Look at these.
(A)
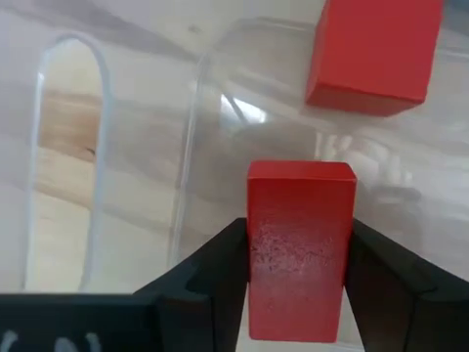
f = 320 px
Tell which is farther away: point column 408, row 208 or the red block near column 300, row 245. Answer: point column 408, row 208
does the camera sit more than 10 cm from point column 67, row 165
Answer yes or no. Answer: yes
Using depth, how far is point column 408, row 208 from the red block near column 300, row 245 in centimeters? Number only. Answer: 6
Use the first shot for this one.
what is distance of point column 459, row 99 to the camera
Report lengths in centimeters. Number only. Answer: 12
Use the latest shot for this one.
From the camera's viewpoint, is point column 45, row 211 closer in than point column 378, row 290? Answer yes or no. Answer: no
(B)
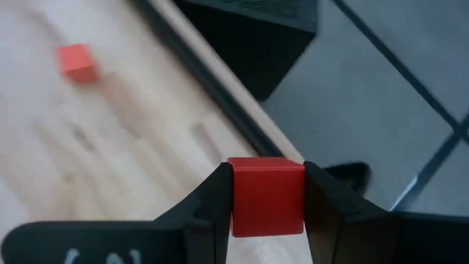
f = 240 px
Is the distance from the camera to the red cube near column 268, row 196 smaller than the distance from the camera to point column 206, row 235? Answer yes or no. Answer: no
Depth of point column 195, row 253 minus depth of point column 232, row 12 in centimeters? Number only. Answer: -61
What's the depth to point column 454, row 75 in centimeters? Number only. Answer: 158
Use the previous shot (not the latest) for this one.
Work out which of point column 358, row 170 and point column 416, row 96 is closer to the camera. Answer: point column 416, row 96
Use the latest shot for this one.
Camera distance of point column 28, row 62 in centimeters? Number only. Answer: 28
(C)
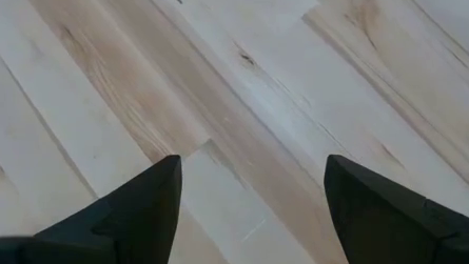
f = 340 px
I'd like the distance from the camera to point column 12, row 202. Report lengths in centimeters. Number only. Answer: 24
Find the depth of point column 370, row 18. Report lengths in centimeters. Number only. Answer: 26
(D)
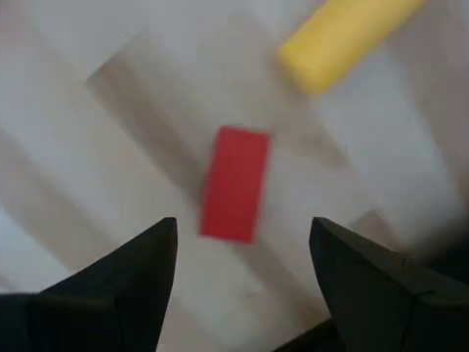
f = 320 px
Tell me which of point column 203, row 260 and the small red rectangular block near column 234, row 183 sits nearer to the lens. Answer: small red rectangular block near column 234, row 183
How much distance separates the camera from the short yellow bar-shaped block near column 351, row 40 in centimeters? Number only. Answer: 14
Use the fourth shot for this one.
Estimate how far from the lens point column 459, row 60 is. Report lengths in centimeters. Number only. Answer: 17
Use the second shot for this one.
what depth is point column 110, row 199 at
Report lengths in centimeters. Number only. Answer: 25
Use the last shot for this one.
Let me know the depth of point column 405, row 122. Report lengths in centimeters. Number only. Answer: 18
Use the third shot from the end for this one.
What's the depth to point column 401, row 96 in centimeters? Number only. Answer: 144
